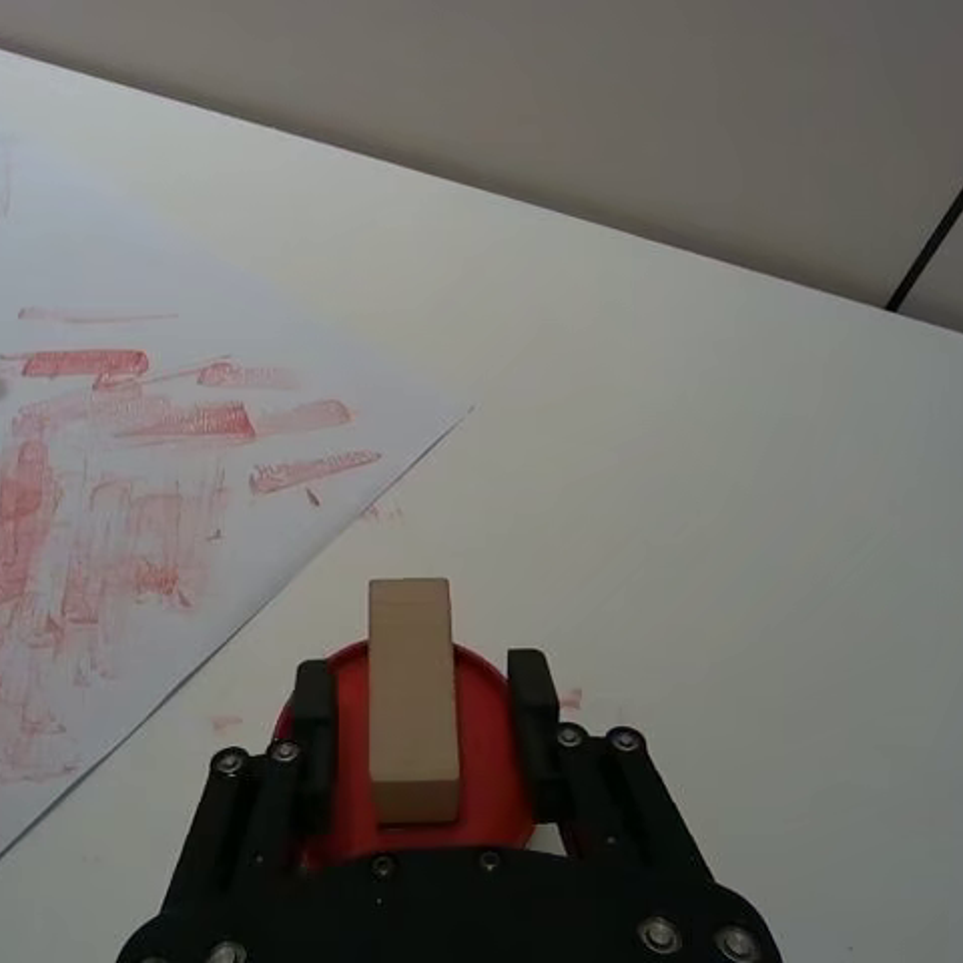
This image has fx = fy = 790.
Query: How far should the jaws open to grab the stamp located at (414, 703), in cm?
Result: About 1.7 cm.
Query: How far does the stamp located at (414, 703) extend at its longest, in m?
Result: Around 0.048 m, longest side.
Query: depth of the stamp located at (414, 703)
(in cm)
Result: Looks like 15.3 cm.
